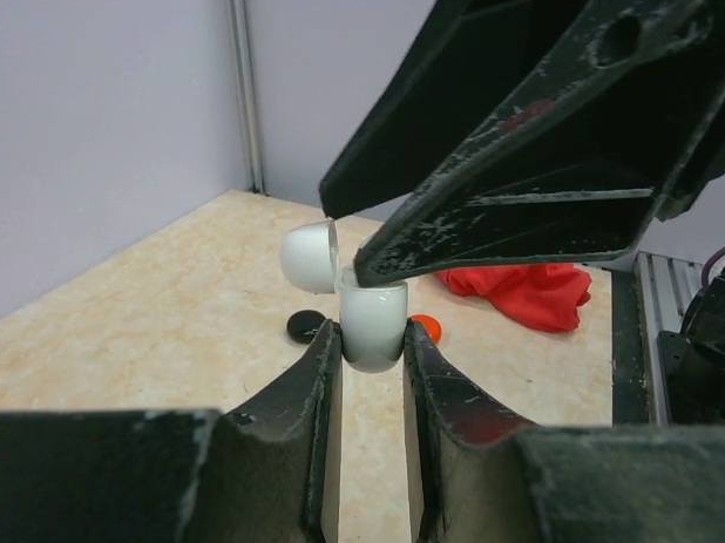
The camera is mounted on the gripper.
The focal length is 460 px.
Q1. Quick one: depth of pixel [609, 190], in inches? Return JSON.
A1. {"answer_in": 4.6}

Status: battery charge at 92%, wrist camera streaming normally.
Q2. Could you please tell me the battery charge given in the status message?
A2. 92%

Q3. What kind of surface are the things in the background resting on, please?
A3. They are on a pale beige tabletop with a mottled pattern.

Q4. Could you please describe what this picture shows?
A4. Dark gripper fingers hold a small white case with its lid open while another dark, angular tool reaches in from the upper right, above a pale tabletop with a red cloth and small black and orange-red round objects.

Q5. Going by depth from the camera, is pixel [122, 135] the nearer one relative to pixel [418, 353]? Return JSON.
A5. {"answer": false}

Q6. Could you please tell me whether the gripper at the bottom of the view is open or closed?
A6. It is closed around a small white object.

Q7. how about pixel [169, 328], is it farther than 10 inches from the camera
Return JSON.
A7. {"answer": true}

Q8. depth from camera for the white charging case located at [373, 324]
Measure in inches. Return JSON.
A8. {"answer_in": 5.1}

